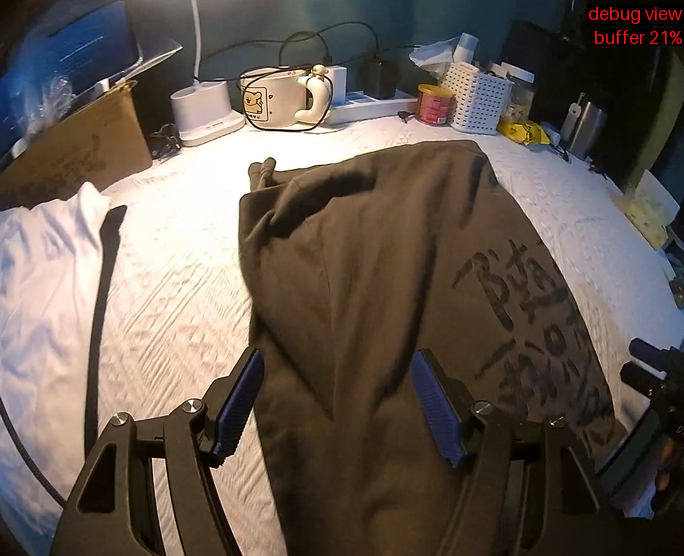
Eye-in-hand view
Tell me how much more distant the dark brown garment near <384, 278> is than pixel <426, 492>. 7.1 centimeters
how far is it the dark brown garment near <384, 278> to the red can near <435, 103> 34.1 centimeters
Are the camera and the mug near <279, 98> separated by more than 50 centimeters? No
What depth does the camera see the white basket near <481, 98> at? 31.6 centimeters
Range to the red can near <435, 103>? 33.6 centimeters
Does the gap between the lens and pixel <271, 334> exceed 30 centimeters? No
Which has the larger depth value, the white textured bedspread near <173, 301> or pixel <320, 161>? Pixel <320, 161>
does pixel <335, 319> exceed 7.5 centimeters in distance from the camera Yes
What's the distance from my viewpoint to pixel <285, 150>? 29.1 centimeters
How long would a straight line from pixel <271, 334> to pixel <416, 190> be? 16.6 centimeters
